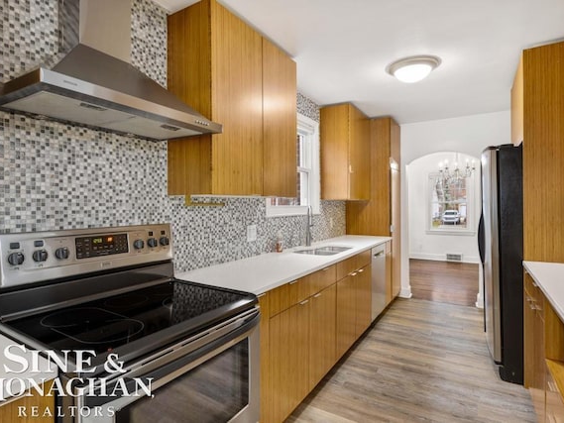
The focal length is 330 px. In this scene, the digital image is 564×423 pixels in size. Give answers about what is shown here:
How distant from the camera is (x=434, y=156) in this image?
298 inches

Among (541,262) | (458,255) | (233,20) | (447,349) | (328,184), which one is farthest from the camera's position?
(458,255)

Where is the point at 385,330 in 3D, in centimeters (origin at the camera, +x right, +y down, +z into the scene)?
(108, 125, 345)

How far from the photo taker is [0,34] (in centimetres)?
126

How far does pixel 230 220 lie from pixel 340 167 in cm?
170

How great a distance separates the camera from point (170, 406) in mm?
1087

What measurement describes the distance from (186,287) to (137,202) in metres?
0.51

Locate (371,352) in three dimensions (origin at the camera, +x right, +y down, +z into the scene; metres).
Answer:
(0.80, 1.26, 2.96)

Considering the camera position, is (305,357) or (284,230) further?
(284,230)

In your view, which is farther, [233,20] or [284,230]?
[284,230]

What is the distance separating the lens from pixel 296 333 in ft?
6.59

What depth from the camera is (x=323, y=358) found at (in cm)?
236

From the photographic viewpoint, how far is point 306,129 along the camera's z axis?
3.50 m

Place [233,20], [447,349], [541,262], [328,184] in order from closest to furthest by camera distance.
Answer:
[233,20] → [541,262] → [447,349] → [328,184]

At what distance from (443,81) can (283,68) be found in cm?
160

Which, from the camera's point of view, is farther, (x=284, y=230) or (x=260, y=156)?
(x=284, y=230)

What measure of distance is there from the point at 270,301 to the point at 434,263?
6569 mm

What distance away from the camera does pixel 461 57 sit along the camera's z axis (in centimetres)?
253

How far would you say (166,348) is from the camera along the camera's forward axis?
105 cm

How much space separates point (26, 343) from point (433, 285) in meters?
5.39

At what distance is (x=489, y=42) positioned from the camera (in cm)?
228

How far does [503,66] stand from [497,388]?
251 centimetres

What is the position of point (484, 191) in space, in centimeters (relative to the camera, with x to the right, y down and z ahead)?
(173, -17, 280)
